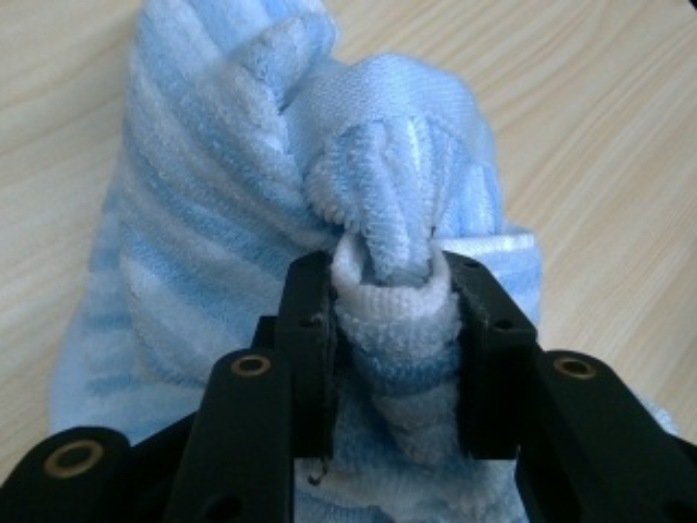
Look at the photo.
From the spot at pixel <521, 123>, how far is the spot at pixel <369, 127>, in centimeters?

Roughly 17.8 cm.

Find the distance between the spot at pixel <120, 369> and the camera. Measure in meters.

Roughly 0.125 m.

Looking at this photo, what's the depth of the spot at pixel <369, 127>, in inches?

Roughly 3.5 in.

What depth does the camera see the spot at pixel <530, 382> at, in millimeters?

Roughly 73 mm.

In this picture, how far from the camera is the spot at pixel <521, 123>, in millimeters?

Roughly 239 mm.

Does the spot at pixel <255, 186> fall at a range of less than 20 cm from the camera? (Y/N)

Y.

